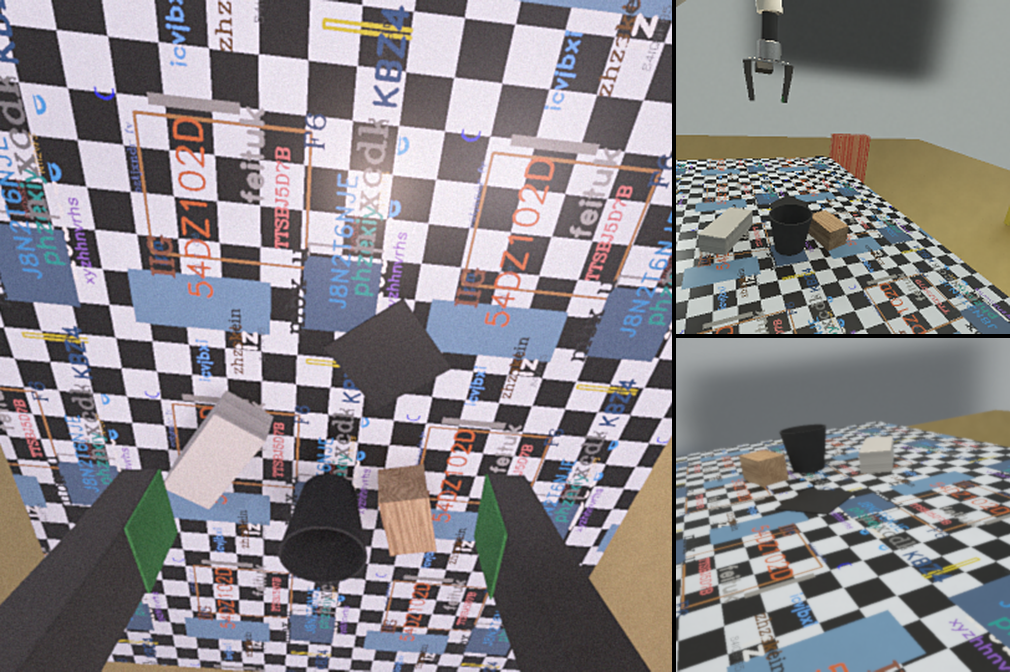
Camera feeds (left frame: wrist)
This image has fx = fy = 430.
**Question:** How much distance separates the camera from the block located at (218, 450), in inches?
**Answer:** Depth: 16.2 in.

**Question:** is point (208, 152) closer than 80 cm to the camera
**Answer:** Yes.

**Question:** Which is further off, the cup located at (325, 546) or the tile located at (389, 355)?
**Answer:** The cup is farther.

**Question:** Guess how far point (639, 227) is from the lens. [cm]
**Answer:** It's about 32.4 cm away.

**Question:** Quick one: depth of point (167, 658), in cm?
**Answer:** Looks like 67.4 cm.

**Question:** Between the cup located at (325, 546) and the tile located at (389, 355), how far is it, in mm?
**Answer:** roughly 228 mm

